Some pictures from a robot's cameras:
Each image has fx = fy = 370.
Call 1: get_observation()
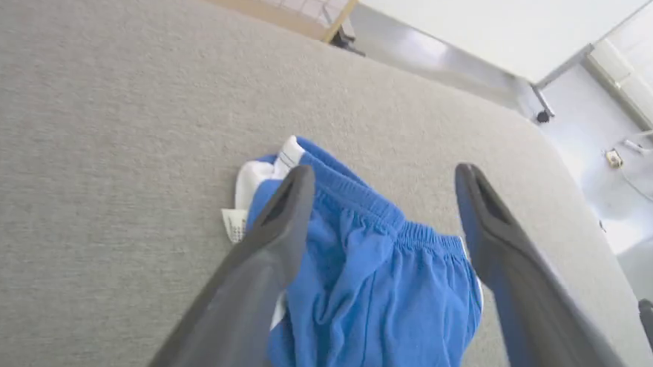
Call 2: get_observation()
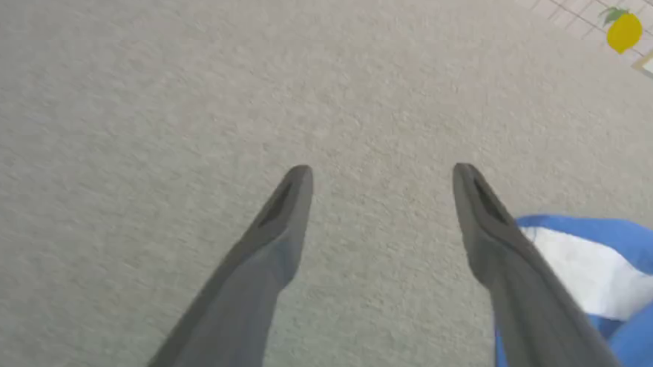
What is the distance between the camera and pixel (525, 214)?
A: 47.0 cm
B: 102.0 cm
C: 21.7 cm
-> C: 21.7 cm
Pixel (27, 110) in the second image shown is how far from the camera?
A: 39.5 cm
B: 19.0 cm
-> B: 19.0 cm
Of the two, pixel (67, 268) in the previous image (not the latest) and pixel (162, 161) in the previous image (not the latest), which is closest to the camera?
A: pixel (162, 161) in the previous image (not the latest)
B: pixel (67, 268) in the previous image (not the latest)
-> B: pixel (67, 268) in the previous image (not the latest)
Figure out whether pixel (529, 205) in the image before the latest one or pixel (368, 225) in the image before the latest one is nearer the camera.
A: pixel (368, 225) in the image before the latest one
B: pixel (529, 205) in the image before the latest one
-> A: pixel (368, 225) in the image before the latest one
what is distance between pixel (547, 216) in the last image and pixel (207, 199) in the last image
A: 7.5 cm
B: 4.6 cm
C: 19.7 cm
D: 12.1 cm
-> C: 19.7 cm
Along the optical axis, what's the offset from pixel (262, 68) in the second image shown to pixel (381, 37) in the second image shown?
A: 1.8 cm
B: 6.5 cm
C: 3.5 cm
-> C: 3.5 cm
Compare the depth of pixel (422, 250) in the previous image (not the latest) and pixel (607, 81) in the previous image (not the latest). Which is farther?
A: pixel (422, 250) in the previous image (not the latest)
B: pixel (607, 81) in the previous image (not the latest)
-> B: pixel (607, 81) in the previous image (not the latest)
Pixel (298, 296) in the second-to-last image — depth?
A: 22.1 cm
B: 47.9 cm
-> A: 22.1 cm
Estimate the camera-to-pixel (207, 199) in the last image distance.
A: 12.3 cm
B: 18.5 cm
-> B: 18.5 cm
